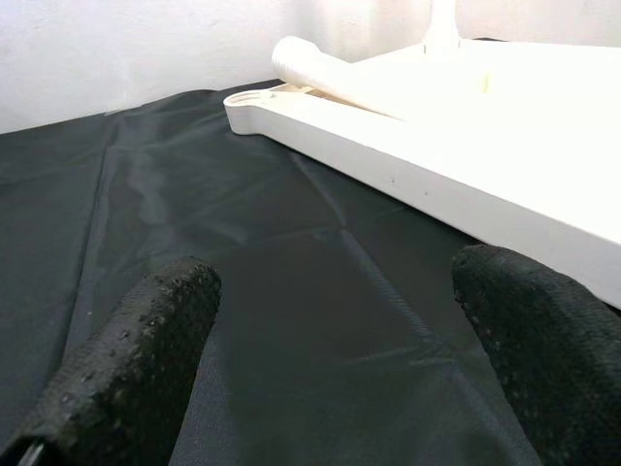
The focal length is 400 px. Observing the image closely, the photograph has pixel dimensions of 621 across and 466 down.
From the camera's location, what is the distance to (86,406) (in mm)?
54

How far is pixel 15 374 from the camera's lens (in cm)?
21.8

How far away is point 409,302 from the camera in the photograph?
23.1 centimetres

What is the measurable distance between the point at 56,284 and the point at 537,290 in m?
0.30

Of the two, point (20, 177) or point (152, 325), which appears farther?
point (20, 177)

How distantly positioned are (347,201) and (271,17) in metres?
0.42

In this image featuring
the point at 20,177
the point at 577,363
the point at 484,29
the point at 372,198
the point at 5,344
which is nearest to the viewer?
the point at 577,363

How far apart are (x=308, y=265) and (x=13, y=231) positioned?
26.9 cm

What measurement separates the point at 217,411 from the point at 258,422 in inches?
0.84

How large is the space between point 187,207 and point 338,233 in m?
0.14

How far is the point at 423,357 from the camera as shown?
0.20 meters

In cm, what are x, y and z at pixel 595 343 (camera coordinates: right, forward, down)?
(4.3, 6.0, 1.7)

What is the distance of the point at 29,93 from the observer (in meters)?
0.54

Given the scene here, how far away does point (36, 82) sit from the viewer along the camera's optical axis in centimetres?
53.6

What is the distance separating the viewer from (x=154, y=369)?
65 millimetres

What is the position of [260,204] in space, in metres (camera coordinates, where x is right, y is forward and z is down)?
(-0.045, 0.335, -0.024)

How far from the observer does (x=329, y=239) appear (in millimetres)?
287

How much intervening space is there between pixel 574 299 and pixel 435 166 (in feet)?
0.69

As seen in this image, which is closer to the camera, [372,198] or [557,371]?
[557,371]

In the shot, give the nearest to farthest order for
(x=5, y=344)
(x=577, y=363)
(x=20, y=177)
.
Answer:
(x=577, y=363)
(x=5, y=344)
(x=20, y=177)

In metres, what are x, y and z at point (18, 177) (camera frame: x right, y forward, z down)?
(-0.324, 0.432, -0.061)

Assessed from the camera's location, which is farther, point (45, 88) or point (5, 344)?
point (45, 88)

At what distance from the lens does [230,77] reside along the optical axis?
621 mm
